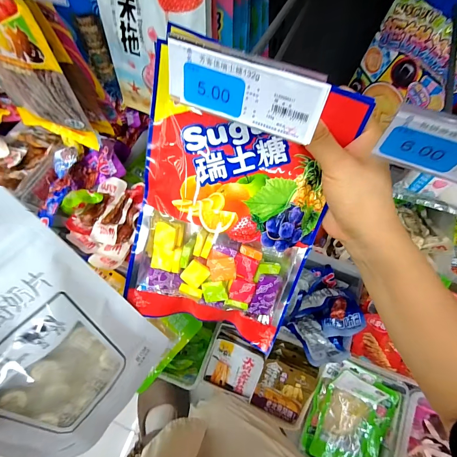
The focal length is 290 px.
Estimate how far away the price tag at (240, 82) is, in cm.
18.7
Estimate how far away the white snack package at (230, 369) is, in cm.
57.1
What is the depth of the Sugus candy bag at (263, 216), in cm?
26.1
